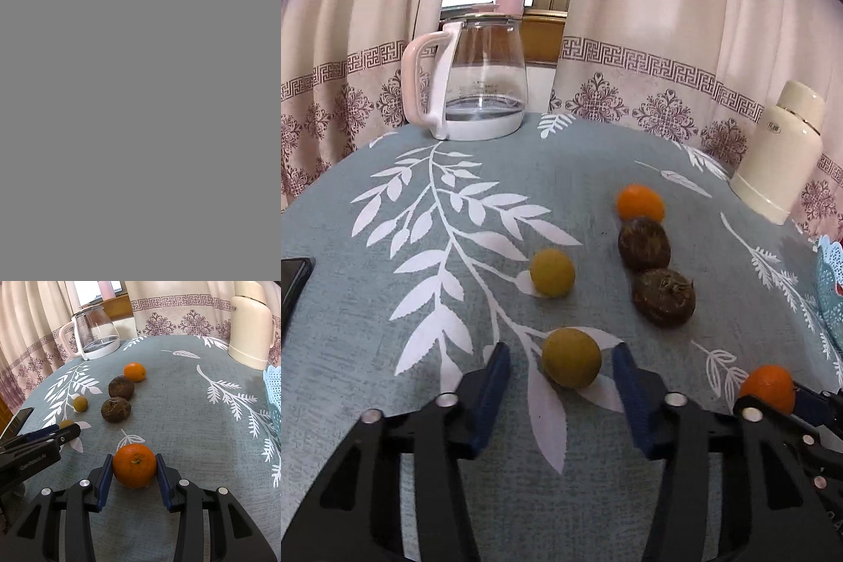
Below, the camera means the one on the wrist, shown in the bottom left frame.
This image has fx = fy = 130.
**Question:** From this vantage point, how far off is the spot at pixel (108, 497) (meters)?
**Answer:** Somewhere near 0.110 m.

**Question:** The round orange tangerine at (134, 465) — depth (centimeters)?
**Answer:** 9.6 cm, roughly.

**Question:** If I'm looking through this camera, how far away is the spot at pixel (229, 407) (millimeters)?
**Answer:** Depth: 155 mm.

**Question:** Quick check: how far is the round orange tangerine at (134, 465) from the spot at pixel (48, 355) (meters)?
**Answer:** About 0.837 m apart.

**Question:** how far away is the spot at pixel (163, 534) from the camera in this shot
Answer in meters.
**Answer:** The camera is 0.079 m from the spot at pixel (163, 534).

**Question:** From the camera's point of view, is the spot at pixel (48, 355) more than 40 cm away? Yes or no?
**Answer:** Yes

